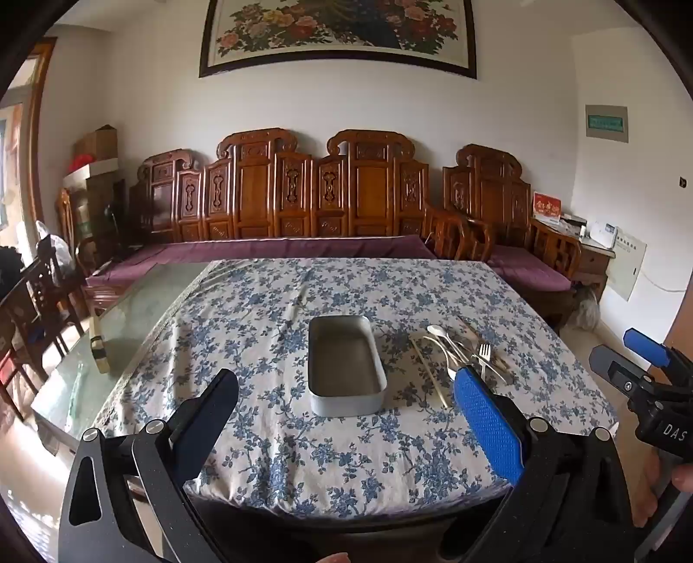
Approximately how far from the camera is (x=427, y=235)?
4.887ft

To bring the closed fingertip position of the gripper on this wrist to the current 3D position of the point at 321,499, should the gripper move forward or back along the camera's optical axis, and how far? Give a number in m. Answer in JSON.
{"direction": "forward", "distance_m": 0.139}

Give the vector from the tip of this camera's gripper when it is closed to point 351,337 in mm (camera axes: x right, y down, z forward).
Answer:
(11, 57, 433)

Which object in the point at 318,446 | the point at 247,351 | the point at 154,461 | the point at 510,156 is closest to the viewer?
the point at 154,461

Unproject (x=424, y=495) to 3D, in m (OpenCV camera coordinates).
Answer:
(0.105, 0.268, 0.271)

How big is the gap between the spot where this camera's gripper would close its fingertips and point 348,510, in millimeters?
275

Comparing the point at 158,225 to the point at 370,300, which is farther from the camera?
the point at 158,225

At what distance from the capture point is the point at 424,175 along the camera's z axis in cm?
145.2

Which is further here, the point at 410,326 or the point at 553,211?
the point at 553,211

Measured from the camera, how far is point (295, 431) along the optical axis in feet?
1.195

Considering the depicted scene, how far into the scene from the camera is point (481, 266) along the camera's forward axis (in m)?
0.942

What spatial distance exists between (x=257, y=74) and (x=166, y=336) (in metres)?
1.616

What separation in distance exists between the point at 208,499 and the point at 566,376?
0.723 meters

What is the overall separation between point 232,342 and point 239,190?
125.0 centimetres

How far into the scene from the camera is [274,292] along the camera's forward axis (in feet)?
2.414

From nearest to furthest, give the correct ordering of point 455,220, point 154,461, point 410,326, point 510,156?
1. point 154,461
2. point 410,326
3. point 455,220
4. point 510,156

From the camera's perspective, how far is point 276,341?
548mm

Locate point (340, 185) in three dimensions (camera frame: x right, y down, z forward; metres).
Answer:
(-0.032, -0.639, 1.471)

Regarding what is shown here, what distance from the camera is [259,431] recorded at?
35.9cm

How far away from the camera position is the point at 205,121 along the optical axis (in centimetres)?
129.1

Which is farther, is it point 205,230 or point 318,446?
point 205,230

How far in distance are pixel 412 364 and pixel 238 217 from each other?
1419mm

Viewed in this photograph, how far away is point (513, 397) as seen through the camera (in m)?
0.408

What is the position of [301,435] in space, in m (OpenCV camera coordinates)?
(-0.067, 0.213, 0.359)

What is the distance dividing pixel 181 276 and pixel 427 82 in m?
1.717

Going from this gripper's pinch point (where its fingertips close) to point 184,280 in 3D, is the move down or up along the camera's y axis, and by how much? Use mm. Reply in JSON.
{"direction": "up", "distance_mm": 82}

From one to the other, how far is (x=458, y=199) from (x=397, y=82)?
2.789 ft
